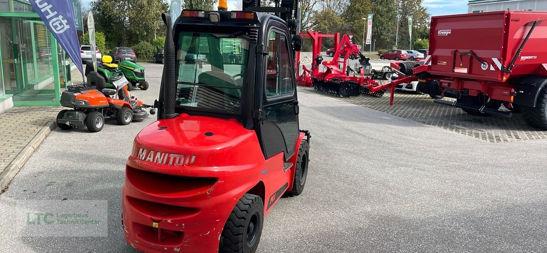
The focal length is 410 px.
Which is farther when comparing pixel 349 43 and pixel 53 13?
pixel 349 43

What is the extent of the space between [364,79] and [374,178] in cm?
994

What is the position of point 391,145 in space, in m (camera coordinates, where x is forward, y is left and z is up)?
(8.23, -2.36, -0.39)

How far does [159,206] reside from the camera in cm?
322

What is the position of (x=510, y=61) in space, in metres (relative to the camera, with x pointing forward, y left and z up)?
(9.69, -5.57, 1.52)

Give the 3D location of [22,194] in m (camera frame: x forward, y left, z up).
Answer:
(5.03, 3.06, -0.83)

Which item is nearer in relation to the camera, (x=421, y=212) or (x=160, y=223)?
(x=160, y=223)

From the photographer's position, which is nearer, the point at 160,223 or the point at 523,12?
the point at 160,223

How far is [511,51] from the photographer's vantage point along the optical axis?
9680 mm

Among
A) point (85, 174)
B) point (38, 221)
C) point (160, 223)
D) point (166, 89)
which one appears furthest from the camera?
point (85, 174)

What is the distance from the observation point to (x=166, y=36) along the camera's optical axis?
11.5 ft

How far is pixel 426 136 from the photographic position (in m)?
9.23

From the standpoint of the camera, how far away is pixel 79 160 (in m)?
6.50

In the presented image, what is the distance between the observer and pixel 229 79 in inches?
150

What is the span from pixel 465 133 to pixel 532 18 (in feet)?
10.5

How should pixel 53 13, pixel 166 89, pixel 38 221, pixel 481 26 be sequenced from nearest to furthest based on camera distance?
pixel 166 89, pixel 38 221, pixel 53 13, pixel 481 26

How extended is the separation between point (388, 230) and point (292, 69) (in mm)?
2014

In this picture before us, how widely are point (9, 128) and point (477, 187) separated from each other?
27.9ft

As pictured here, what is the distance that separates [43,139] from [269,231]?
5.58 meters

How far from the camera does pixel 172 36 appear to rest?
145 inches

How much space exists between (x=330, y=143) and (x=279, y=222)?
13.3 feet

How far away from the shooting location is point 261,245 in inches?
154

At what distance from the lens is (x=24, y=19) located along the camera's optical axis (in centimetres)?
1150
